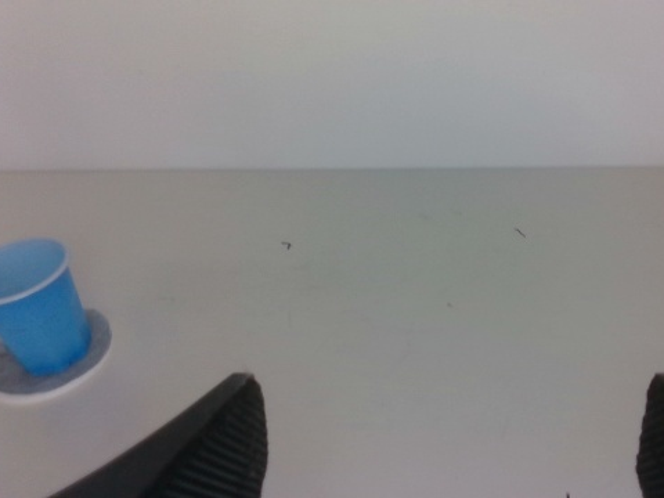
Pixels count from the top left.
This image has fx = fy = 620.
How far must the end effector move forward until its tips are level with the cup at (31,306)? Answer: 25.5 cm.
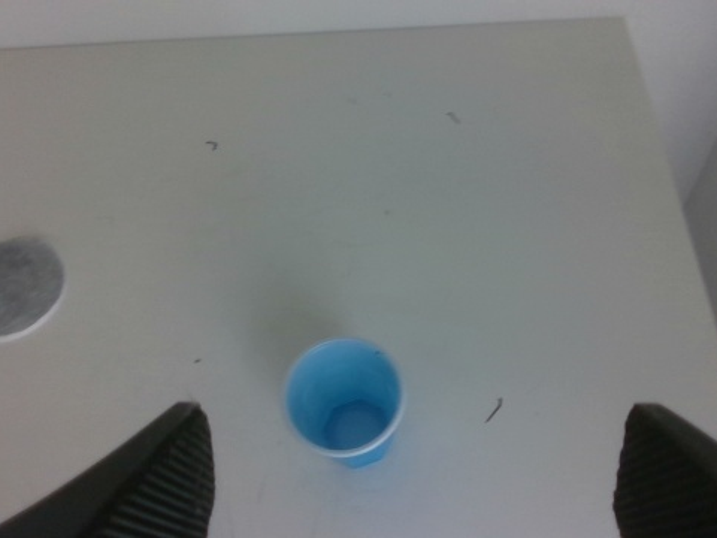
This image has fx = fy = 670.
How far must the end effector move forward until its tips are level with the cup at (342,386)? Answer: 28.8 cm.
